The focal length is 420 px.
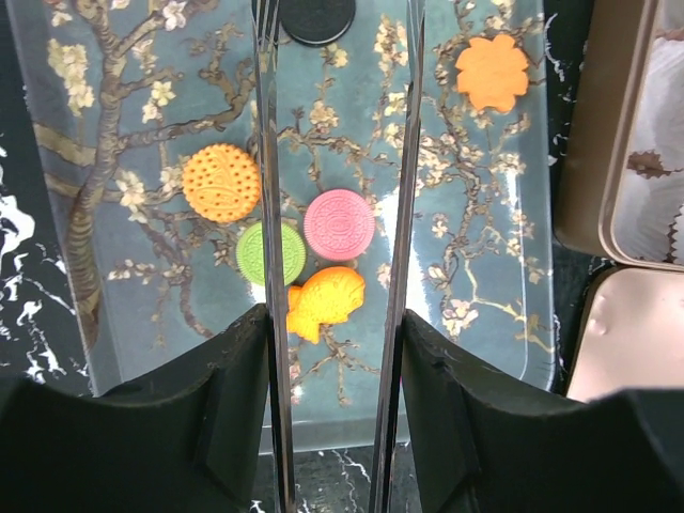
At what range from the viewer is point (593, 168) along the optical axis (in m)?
0.234

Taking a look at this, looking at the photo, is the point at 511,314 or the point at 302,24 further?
the point at 511,314

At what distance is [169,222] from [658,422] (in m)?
0.277

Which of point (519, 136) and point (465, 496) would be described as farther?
point (519, 136)

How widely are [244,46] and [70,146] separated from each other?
0.129 meters

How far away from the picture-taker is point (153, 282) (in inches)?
10.94

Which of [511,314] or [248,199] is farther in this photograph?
[511,314]

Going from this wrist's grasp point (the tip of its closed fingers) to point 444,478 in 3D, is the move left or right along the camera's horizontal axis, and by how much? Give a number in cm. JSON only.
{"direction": "right", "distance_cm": 2.3}

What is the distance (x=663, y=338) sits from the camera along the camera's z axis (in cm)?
28.5

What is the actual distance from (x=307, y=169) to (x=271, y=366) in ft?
0.511

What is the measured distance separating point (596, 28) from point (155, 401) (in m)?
0.306

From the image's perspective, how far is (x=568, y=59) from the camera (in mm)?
258

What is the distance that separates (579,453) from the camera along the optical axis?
1.74 inches

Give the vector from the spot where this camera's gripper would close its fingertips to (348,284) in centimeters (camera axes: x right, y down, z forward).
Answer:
(0.5, -0.4, 11.0)

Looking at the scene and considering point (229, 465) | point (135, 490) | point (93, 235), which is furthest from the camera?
point (93, 235)

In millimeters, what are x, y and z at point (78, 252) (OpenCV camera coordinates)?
(-172, -5, 268)

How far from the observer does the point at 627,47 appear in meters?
0.217

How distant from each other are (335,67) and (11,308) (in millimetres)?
275

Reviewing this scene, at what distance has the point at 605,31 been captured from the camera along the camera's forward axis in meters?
0.238

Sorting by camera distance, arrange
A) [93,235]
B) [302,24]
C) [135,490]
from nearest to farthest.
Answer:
1. [135,490]
2. [302,24]
3. [93,235]

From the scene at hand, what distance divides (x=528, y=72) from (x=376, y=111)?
0.304ft

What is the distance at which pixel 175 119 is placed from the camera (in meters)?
0.260

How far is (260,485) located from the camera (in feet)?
1.010

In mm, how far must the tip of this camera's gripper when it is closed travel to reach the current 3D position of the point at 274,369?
29

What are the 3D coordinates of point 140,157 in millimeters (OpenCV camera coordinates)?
(-130, -66, 264)

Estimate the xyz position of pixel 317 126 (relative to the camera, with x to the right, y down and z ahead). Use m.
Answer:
(-0.016, -0.083, 0.259)

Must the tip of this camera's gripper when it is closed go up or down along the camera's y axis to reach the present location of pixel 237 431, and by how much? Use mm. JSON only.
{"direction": "down", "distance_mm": 20}
